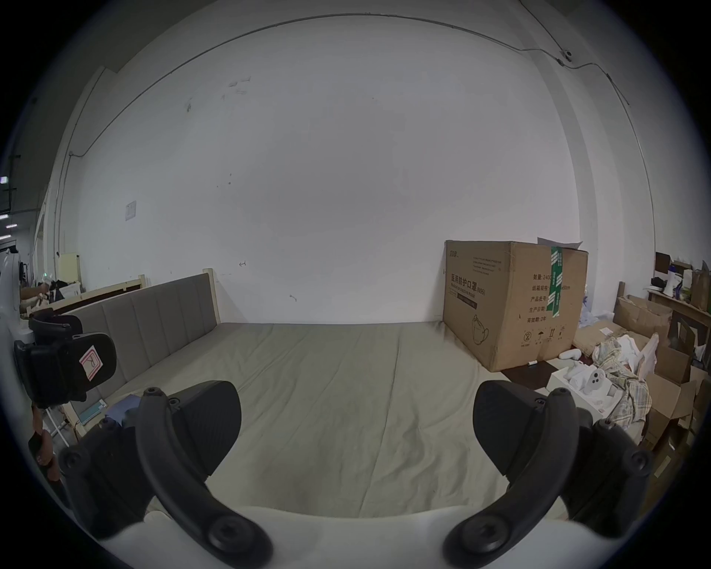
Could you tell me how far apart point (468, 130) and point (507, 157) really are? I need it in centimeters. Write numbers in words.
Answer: Thirty-three centimetres
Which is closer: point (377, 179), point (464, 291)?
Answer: Point (464, 291)
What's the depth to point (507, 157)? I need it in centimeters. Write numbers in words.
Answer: One hundred two centimetres
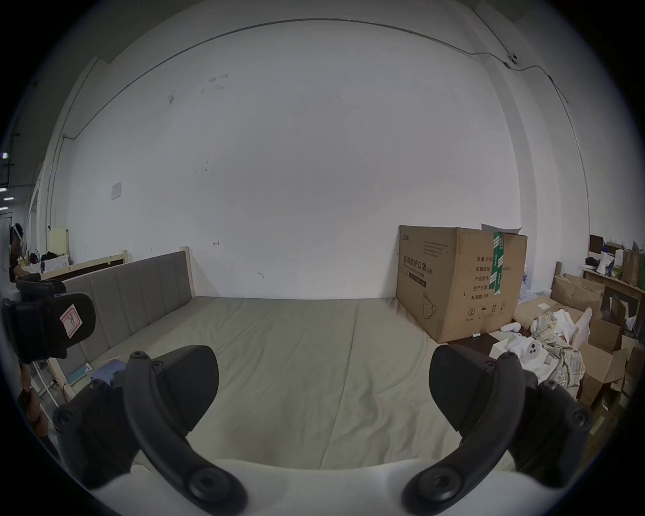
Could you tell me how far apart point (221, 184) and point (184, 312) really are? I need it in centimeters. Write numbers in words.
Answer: Eighty-eight centimetres
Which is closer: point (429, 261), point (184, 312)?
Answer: Point (429, 261)
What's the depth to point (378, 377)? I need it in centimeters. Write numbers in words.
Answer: Fifty-three centimetres
